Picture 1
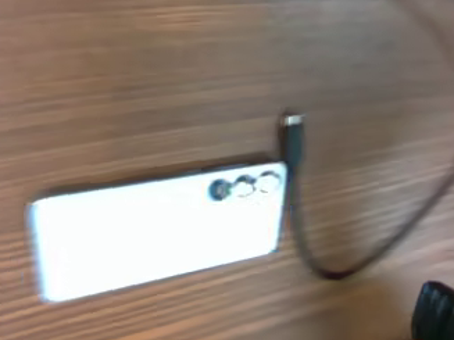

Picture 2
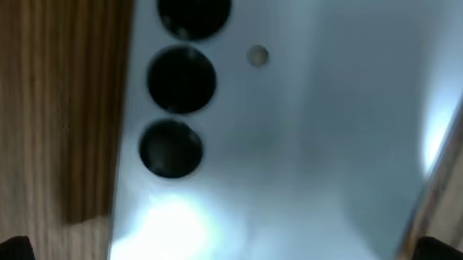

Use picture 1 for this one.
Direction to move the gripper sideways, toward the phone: left.
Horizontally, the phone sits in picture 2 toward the right.
